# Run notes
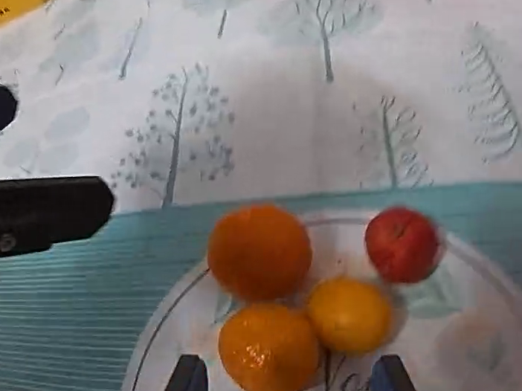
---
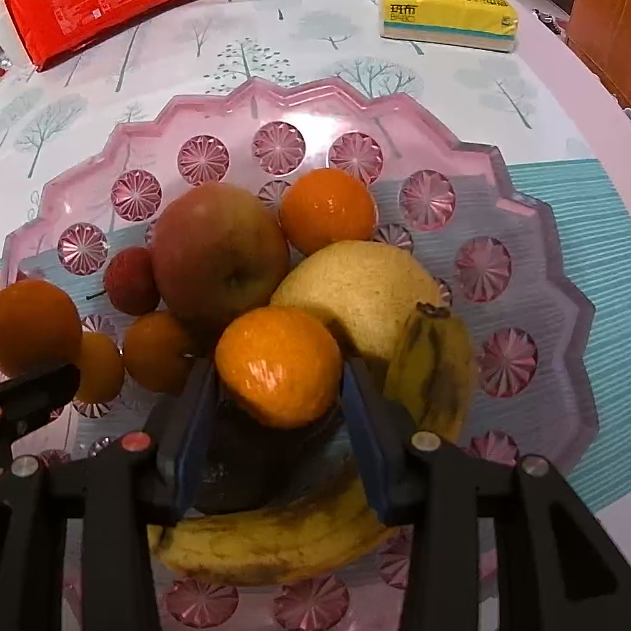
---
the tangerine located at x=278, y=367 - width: 1.4 inches
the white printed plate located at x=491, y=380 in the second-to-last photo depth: 7.0 inches
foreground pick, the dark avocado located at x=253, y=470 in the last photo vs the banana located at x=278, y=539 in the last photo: The banana
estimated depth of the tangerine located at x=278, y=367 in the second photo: 4.2 inches
